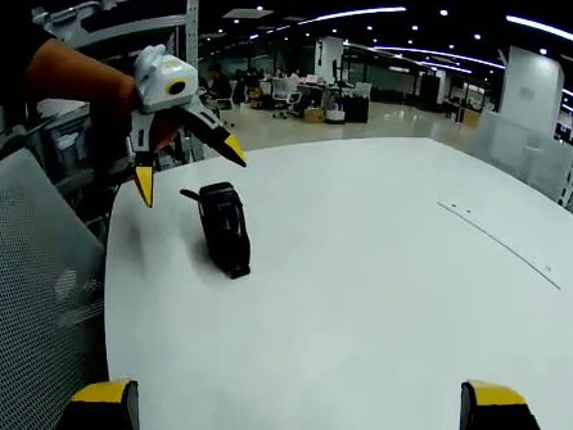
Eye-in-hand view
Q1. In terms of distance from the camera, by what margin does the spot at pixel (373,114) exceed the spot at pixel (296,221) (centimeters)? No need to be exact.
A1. approximately 436 centimetres

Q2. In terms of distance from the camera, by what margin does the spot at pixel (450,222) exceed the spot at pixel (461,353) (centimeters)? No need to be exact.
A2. approximately 22 centimetres

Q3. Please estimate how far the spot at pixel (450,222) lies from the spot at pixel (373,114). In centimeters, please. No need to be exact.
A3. approximately 494 centimetres

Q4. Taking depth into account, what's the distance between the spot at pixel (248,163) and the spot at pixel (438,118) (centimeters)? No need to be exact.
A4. approximately 591 centimetres

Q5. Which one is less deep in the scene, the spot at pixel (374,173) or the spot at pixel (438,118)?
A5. the spot at pixel (374,173)

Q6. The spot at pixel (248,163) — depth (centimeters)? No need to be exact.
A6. approximately 64 centimetres

